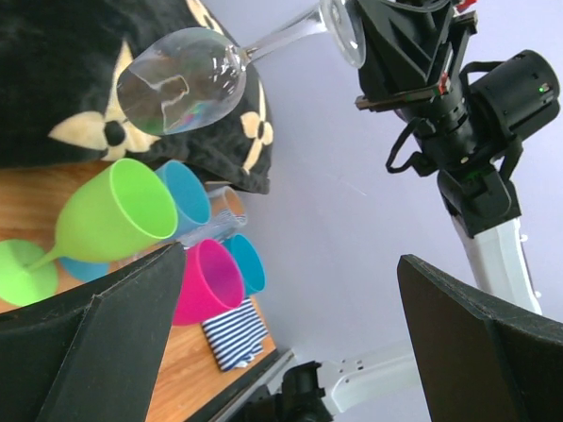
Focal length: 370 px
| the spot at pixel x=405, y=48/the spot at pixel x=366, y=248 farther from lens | the spot at pixel x=366, y=248 |
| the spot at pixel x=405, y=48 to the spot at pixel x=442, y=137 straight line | 10.4 cm |
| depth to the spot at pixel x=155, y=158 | 49.5 cm |
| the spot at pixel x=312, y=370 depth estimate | 55.9 cm |
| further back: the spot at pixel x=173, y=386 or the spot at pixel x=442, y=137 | the spot at pixel x=173, y=386 |
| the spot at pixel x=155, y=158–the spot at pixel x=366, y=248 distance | 54.8 cm |
